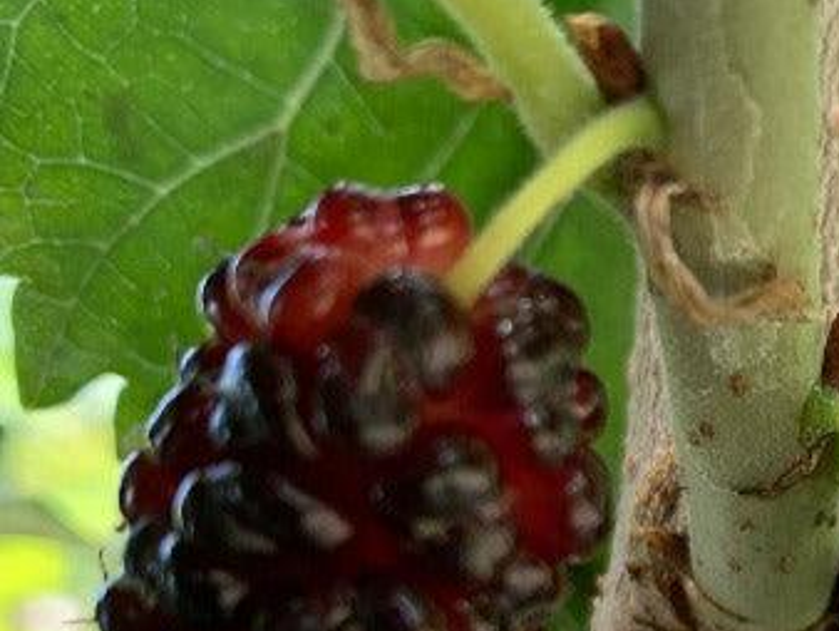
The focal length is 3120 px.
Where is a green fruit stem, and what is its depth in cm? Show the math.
Pixel: (554, 190)
Endpoints: (450, 286), (651, 103)
Apparent span = √((651 − 450)² + (286 − 103)²) = 272 px
Physical span ≈ 1.0 cm
Distance from the camera = focal length × physical span ÷ apparent span = 3120 × 1.0 ÷ 272 = 11.5 cm
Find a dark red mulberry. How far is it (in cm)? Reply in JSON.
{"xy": [351, 505], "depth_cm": 11.8}
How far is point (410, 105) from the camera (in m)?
0.16
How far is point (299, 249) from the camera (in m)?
0.12
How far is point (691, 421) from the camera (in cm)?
12.5
